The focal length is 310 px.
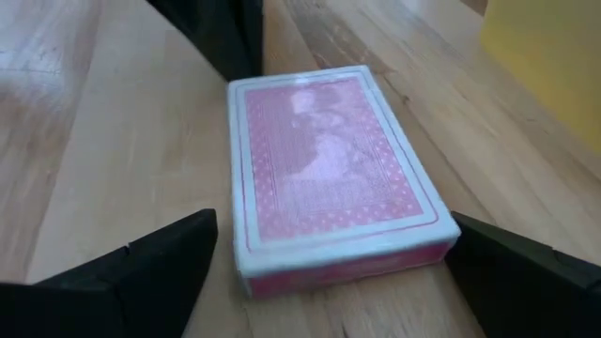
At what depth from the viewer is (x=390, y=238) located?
0.283 feet

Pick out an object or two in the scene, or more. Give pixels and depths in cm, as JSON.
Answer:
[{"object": "deck", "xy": [329, 178], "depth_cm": 10.0}]

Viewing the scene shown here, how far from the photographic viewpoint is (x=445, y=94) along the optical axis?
15.5cm

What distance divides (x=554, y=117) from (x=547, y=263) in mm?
110

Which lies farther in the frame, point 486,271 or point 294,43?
point 294,43

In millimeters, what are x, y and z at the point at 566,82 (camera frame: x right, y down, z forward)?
(120, -39, 137)

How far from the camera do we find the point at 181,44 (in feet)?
0.623

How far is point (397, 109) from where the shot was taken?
0.488ft

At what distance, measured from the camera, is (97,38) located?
196 mm

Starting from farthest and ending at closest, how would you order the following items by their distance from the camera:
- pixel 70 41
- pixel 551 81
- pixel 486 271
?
pixel 70 41, pixel 551 81, pixel 486 271

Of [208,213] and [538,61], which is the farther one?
[538,61]

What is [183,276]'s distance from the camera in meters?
0.084

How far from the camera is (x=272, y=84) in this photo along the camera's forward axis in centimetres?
13.2

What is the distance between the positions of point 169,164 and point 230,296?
0.063 m

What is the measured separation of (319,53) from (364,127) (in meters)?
0.086

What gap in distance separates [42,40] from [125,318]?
21.9 cm

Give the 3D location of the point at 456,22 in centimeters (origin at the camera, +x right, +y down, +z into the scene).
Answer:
(10.3, -9.8, 20.1)

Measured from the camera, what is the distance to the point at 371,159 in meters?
0.104
